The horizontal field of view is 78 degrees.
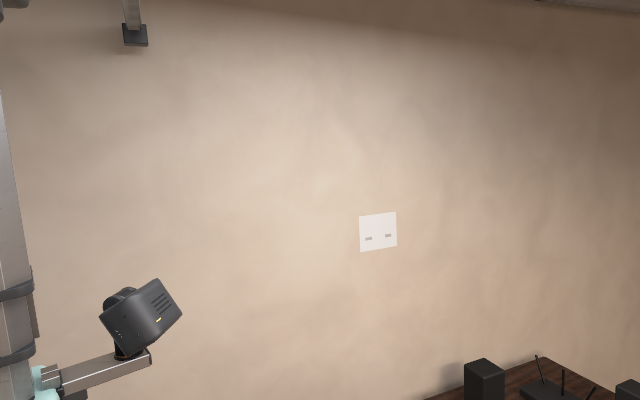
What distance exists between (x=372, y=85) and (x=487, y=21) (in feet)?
2.30

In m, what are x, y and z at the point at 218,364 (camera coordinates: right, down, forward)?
(-0.397, 0.644, 1.551)

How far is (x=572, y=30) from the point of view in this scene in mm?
2093

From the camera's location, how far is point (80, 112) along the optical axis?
1278 mm

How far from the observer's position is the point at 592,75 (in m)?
2.19

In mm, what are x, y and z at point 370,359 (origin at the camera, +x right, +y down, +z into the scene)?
(233, 736, 1829)

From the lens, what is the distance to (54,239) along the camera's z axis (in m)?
1.29

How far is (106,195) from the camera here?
52.52 inches

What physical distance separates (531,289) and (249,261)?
160.5 cm

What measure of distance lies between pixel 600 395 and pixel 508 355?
425 millimetres

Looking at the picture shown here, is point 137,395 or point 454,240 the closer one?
point 137,395

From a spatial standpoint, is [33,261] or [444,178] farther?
[444,178]

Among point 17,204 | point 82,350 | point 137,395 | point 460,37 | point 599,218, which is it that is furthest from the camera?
point 599,218

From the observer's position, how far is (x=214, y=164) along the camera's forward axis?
1.46 metres

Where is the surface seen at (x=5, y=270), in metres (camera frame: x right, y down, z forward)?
(-0.447, 0.100, 0.563)

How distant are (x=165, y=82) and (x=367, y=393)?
1.58 meters

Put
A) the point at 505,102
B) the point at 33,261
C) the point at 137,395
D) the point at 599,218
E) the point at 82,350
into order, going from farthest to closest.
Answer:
the point at 599,218
the point at 505,102
the point at 137,395
the point at 82,350
the point at 33,261

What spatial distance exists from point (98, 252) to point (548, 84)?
2.22 m

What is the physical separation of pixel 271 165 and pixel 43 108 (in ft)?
2.48

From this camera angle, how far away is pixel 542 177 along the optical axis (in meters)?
2.13

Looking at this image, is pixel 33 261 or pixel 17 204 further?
pixel 33 261

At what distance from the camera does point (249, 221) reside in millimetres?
1534

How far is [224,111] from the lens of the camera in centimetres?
145.2
